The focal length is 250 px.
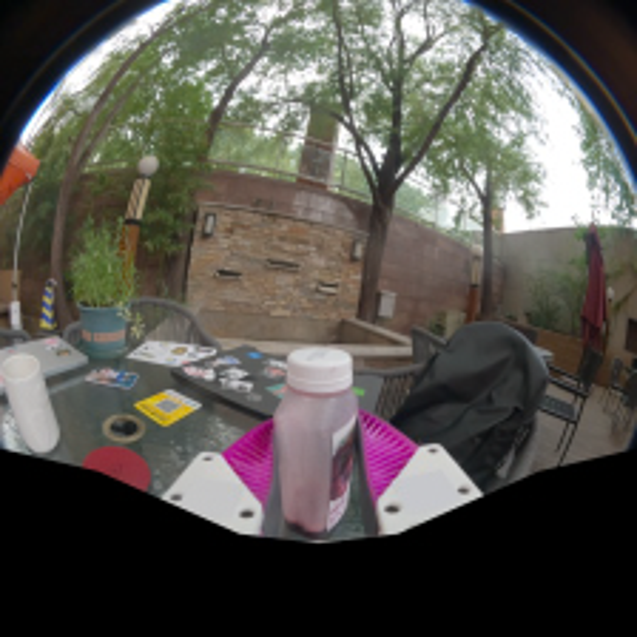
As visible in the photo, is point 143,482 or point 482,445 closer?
point 143,482

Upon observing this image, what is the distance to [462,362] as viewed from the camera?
45.1cm

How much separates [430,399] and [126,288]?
69.9cm

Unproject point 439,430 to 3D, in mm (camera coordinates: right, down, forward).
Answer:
(234, 223, 409)

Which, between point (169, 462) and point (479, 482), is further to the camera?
point (479, 482)

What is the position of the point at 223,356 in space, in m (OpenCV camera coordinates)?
(-0.211, 0.087, 0.510)

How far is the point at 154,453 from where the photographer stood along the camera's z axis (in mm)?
202

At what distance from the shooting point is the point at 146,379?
36.5 centimetres

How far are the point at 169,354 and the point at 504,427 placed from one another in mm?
722

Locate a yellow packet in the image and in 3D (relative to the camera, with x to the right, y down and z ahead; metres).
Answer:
(166, 410), at (-0.225, 0.137, 0.293)

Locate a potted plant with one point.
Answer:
(103, 285)

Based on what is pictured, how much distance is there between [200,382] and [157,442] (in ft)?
0.521

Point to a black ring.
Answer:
[120, 427]

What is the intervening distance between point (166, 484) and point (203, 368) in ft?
0.929

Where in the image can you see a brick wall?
[285,271]

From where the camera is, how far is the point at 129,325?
0.453 metres

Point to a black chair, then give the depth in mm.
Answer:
(470, 399), 415 mm

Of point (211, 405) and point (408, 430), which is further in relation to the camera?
point (408, 430)

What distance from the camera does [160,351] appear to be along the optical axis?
0.517 m

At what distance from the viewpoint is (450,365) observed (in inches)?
18.38

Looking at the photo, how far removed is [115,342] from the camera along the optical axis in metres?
0.402

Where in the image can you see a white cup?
(29, 399)

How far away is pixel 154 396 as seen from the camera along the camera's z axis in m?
0.320
